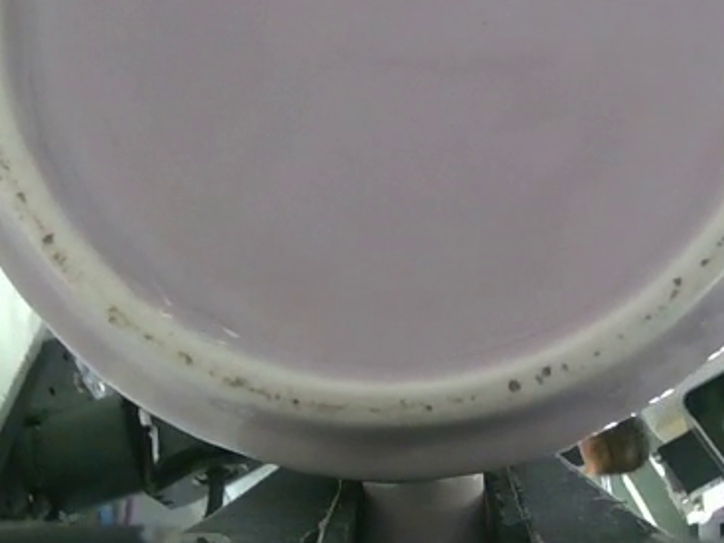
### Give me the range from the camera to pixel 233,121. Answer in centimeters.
Pixel 233,121 sits about 8.8 cm away.

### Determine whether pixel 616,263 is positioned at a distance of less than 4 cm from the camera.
No

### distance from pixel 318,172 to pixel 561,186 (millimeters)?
approx 27 mm

